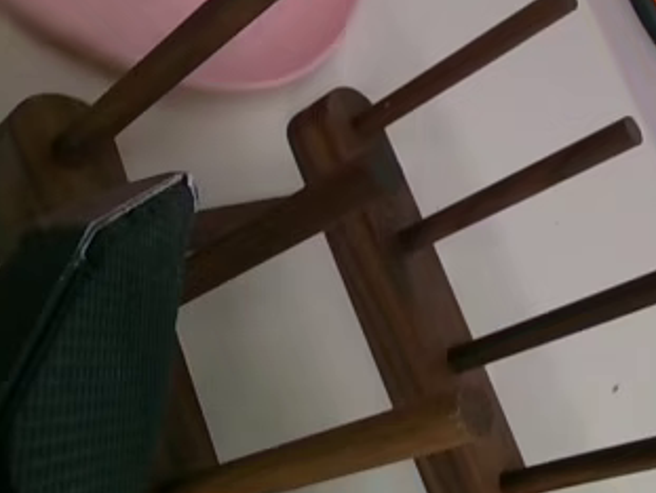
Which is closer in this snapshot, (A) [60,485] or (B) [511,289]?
(A) [60,485]

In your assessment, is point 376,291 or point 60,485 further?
point 376,291

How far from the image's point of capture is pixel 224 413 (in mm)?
200

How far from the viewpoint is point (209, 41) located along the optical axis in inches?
5.79

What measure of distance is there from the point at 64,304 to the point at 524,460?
0.728ft

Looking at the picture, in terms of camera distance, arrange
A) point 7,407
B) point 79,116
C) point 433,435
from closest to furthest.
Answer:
point 7,407 < point 433,435 < point 79,116

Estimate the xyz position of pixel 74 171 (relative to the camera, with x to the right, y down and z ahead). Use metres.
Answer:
(-0.054, -0.016, 0.182)

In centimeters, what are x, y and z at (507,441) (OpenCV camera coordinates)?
(5.5, 5.9, 25.7)

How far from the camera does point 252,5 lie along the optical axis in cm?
13.8

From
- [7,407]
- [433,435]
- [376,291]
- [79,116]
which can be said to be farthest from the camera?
[376,291]

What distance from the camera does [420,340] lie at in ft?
0.801

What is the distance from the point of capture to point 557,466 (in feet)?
0.753

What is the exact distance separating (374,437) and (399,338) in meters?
0.113

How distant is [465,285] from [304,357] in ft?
0.252

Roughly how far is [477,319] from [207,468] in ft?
0.439

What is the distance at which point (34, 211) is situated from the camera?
0.573 feet

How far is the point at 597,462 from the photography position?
0.218 meters

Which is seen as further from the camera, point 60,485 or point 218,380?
point 218,380

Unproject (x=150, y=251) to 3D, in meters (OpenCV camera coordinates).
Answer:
(-0.018, 0.000, 0.090)

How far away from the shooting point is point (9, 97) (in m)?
0.187

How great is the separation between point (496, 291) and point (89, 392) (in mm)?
231

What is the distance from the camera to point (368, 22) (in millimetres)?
293

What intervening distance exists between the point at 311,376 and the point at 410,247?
0.051 meters
